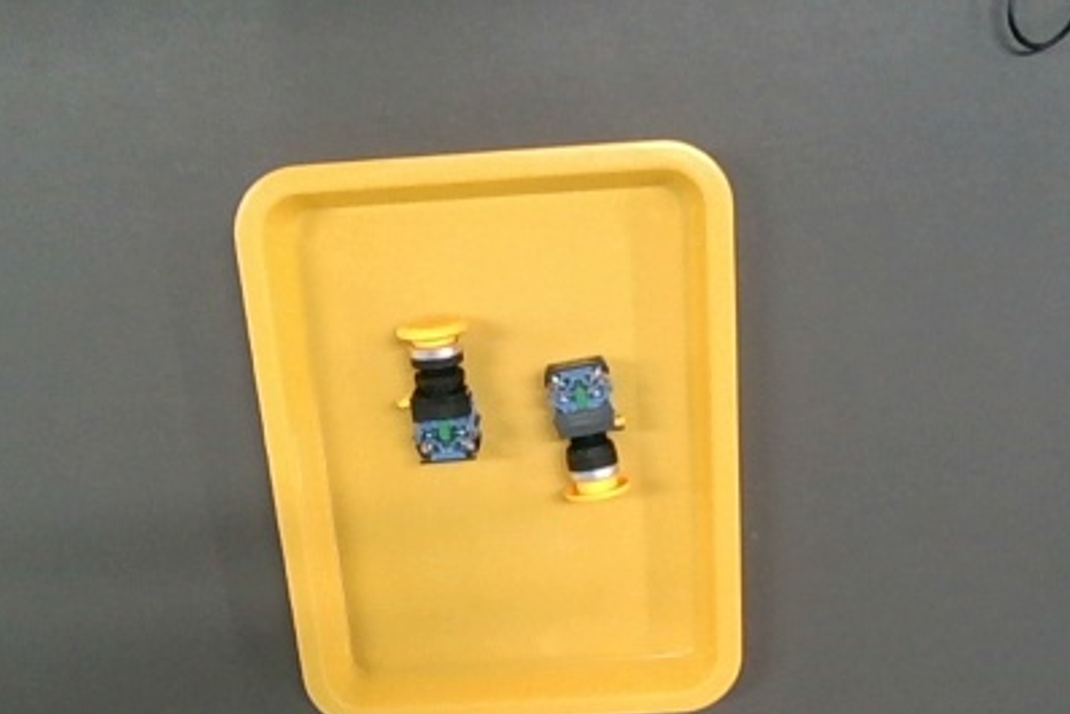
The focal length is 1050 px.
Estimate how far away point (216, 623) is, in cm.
65.8
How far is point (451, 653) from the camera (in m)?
0.660
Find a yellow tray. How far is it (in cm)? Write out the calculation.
Position in the image: (456, 594)
Opposite edges: (268, 452), (736, 422)
Size in pixels = sqrt((736 - 268)^2 + (452 - 422)^2) = 469 px
True size: about 26.6 cm
Distance from the camera = focal length * true size / size in pixels = 1050 * 26.6 / 469 = 59.6 cm
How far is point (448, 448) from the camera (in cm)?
58.5
